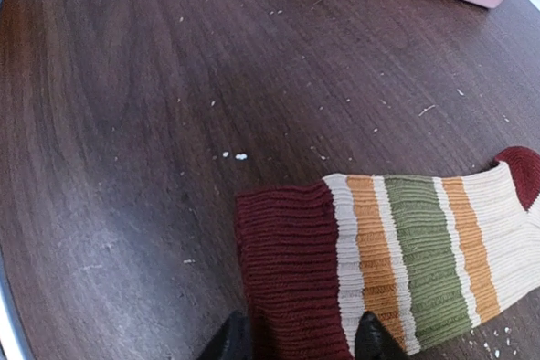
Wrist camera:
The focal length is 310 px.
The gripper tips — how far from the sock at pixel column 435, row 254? 3.0 in.
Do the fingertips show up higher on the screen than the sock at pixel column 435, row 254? No.
